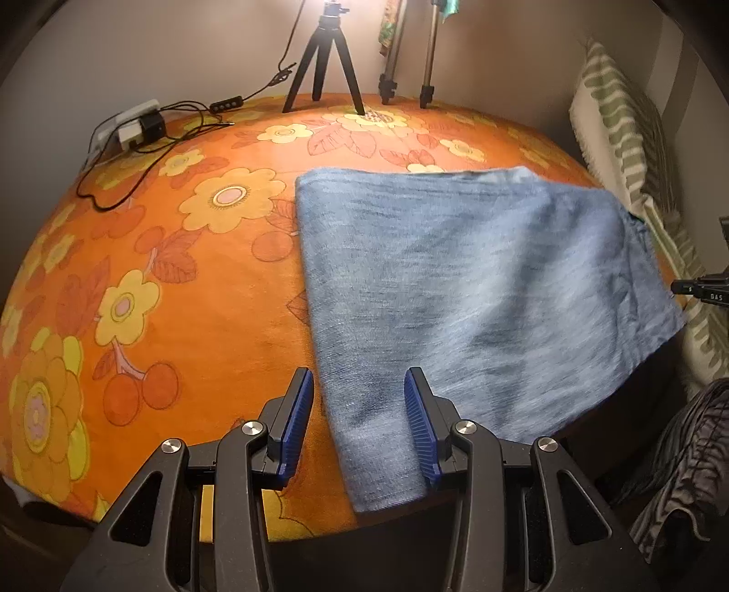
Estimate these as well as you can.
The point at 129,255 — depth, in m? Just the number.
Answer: 0.176
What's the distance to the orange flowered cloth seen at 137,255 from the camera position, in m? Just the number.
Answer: 0.176
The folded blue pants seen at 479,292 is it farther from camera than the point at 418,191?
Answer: No
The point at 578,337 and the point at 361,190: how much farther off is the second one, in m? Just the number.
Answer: 0.057
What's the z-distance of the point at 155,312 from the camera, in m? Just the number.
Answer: 0.150
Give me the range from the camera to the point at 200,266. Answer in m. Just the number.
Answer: 0.174
